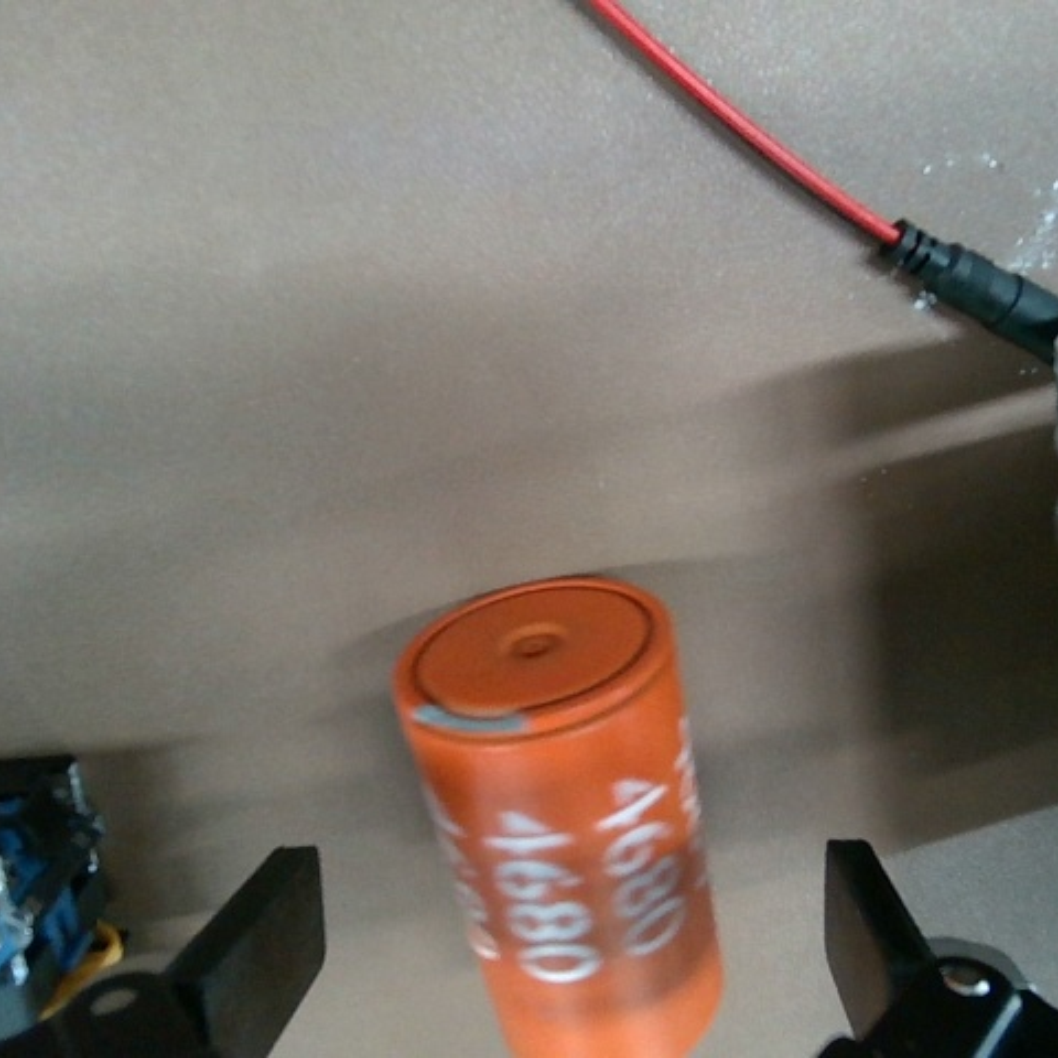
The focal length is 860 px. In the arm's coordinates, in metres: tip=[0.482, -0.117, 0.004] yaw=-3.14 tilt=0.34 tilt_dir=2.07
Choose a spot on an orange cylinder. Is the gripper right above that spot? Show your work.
Orange cylinder: pixel (541, 706)
Where the gripper would land: (579, 861)
Gap right in the image ≈ -0.006 m
Gap up in the image ≈ 0.049 m
Image right, in the arm's axes = (cos(yaw), sin(yaw)) = (cos(-3.14), sin(-3.14)) = (-1.000, -0.002)
Image up, in the arm's axes = (-sin(yaw), cos(yaw)) = (0.002, -1.000)
Move = gap right × image right + gap up × image up = -0.006 × (-1.000, -0.002) + 0.049 × (0.002, -1.000) = (0.006, -0.049) m
Goal = tip + move = (0.482, -0.117) + (0.006, -0.049) = (0.488, -0.166) m
Length of the move = √(0.006² + (-0.049)²) = 0.049 m
Lined up (within 0.02 m)? 0.049 ≥ 0.02, so no
